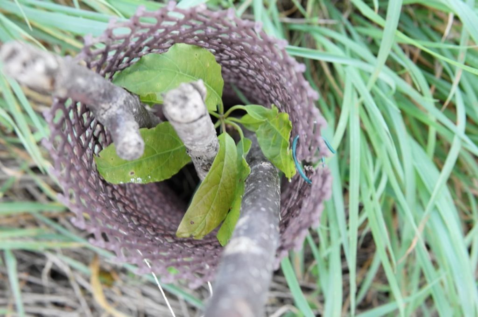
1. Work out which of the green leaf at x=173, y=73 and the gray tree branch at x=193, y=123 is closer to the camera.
The gray tree branch.
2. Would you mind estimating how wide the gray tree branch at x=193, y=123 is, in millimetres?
Approx. 19 mm.
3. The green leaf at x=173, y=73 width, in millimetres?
Approx. 35 mm.
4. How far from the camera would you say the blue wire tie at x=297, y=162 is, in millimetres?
Approx. 325 mm.
